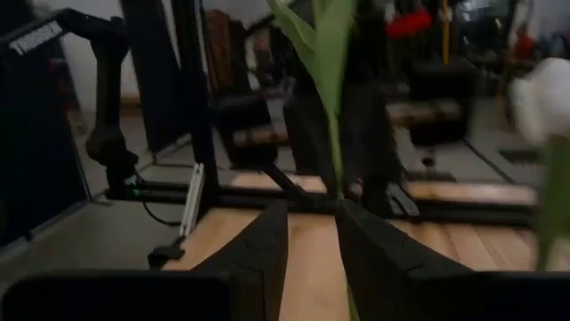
[request] Which one is closer up, the spot at (62, 226) or the spot at (160, 122)?
[reply] the spot at (62, 226)
[request] Which one is closer up, the spot at (52, 105) or the spot at (191, 60)?
[reply] the spot at (191, 60)
[request] Which one is closer up, the spot at (143, 24) or the spot at (32, 241)?
[reply] the spot at (32, 241)
[request] Depth reading at the spot at (475, 237)?
[reply] 0.52 m
[request] Quick check: how far is the spot at (191, 60) from the spot at (143, 24)?
[reply] 3.18 m
